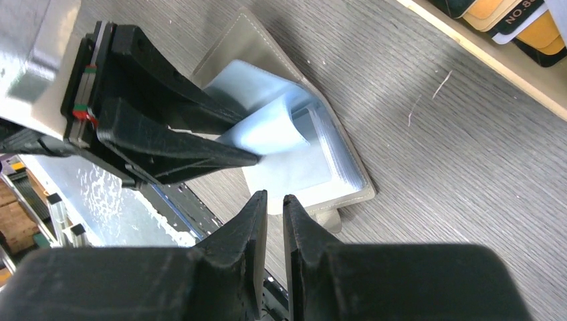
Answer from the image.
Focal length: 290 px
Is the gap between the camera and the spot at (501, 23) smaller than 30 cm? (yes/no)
Yes.

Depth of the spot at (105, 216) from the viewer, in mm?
599

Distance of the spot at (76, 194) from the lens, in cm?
66.8

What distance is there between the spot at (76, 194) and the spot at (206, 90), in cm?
62.5

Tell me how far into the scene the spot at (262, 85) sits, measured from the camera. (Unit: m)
0.198

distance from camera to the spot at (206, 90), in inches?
8.7

